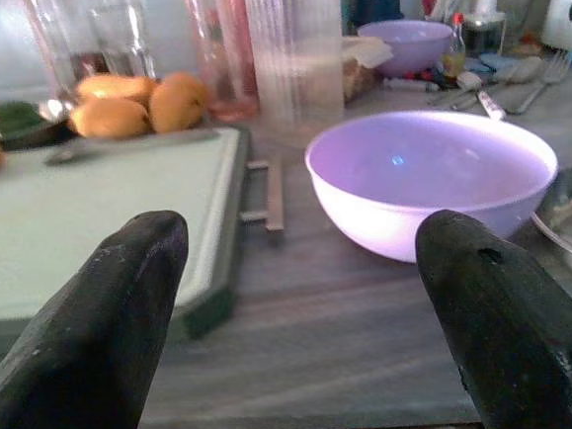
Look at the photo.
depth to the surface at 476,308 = 7 centimeters
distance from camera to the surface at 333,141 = 28 centimeters
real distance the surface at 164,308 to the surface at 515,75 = 59 centimeters
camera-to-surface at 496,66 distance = 57 centimeters
